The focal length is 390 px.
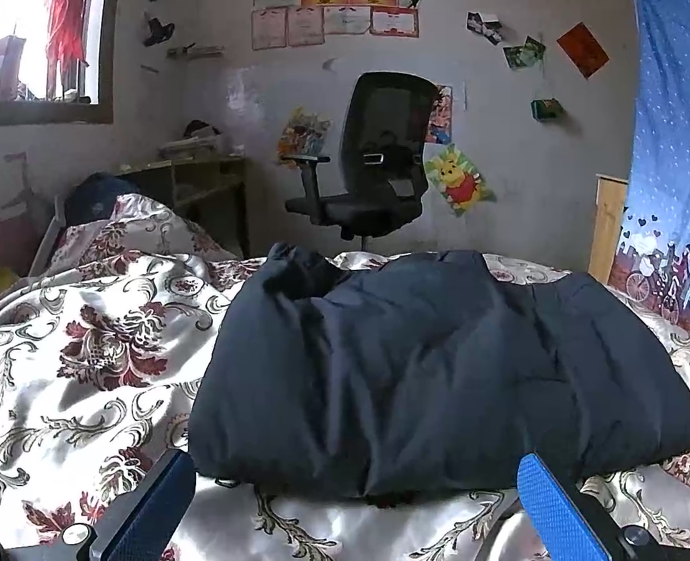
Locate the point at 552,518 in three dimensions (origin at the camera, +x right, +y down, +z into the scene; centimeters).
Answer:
(5.4, 5.9, 7.4)

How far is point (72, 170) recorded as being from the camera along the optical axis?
102.0cm

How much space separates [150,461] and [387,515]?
19.2 centimetres

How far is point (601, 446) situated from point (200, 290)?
0.555 metres

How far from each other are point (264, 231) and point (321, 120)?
0.734m

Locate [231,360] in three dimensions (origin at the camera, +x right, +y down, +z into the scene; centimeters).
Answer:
(-8.7, 6.0, 27.9)

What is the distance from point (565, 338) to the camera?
1.086 ft

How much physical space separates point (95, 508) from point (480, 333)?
34.5 cm

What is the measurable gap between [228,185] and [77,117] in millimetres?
830

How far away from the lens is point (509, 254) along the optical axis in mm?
2325

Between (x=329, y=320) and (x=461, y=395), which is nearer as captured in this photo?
(x=461, y=395)

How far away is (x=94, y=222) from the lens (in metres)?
0.744

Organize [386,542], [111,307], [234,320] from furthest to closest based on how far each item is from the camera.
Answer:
1. [111,307]
2. [234,320]
3. [386,542]

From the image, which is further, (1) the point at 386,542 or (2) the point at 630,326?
(2) the point at 630,326

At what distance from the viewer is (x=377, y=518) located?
245 mm

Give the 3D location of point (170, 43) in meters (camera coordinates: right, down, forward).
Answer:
(-0.952, -1.359, 1.675)

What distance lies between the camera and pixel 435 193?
2.209m

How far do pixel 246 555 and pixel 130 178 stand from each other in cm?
111.1

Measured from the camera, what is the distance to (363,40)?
1906 mm

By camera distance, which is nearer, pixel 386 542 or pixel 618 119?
pixel 386 542

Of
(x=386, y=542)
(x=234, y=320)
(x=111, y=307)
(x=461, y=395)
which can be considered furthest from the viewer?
(x=111, y=307)

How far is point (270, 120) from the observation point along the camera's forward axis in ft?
6.717

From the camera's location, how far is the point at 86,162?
1.107 m
